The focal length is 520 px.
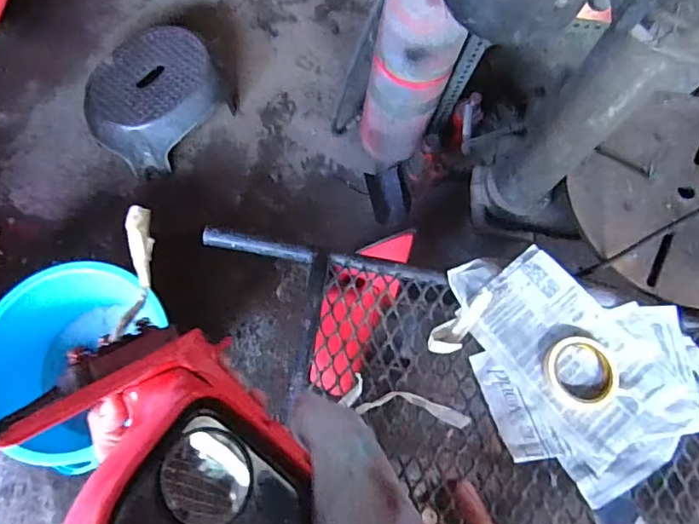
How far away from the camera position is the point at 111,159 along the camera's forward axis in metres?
1.433

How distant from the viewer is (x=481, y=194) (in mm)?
1032

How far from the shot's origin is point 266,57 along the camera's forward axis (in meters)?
1.611

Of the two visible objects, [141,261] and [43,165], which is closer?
[141,261]

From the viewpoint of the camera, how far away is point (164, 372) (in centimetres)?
32.0

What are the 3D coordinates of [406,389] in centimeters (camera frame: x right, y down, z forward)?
(8.1, 18.7, 80.2)

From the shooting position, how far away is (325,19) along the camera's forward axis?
1.679 m

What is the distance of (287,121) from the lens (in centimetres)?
153.2

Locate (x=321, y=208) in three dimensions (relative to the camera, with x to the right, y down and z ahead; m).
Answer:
(-0.078, -0.148, 1.412)

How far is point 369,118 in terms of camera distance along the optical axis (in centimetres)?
133.1

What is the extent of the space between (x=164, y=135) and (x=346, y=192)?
1.643 feet

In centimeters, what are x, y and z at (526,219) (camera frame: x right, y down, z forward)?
(33.3, -8.3, 101.5)

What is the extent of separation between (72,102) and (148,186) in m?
0.397

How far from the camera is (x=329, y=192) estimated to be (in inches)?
56.02

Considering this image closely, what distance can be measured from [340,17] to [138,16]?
2.228 feet

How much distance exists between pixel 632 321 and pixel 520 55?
1.080 metres

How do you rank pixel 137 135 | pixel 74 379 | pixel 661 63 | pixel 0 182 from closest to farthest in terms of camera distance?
pixel 74 379 → pixel 661 63 → pixel 137 135 → pixel 0 182

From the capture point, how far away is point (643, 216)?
3.059 ft

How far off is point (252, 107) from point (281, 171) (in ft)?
0.811

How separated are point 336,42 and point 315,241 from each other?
71.5 cm

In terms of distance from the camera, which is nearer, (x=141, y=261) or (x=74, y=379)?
(x=74, y=379)

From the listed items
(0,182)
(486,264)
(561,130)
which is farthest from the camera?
(0,182)

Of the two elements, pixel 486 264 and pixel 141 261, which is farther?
pixel 486 264
